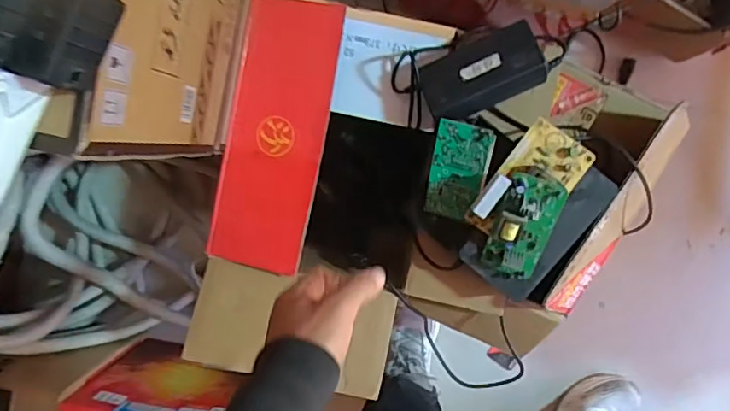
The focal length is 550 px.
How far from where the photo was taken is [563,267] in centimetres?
67.6

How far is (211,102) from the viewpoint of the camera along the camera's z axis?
69.7 cm

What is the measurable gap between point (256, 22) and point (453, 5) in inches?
14.03

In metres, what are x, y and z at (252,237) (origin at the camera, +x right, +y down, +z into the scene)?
(-0.156, 0.044, 0.773)

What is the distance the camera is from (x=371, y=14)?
73.9 centimetres

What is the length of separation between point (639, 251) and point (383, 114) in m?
0.60

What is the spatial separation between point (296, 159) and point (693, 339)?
2.753ft

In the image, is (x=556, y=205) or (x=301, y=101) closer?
(x=556, y=205)

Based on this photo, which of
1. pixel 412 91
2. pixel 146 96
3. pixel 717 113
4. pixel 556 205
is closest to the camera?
pixel 146 96

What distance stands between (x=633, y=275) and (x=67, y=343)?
100.4 centimetres

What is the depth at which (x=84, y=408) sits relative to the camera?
852 millimetres

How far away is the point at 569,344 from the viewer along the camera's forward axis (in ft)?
3.46

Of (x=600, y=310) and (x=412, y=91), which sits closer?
(x=412, y=91)

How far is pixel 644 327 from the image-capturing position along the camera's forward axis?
103.3 centimetres

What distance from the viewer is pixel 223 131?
75.8cm

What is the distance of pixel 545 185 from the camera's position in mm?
618

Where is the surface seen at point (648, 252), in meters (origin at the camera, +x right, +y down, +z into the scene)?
(0.531, 0.088, 1.020)

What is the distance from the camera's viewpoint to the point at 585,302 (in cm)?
104.8

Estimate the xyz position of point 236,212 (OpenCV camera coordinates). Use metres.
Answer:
(-0.180, 0.009, 0.779)

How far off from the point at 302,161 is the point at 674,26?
592mm

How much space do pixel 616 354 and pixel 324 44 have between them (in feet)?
2.58

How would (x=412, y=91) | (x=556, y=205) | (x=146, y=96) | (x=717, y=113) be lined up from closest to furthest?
1. (x=146, y=96)
2. (x=556, y=205)
3. (x=412, y=91)
4. (x=717, y=113)

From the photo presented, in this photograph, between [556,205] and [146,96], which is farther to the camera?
[556,205]
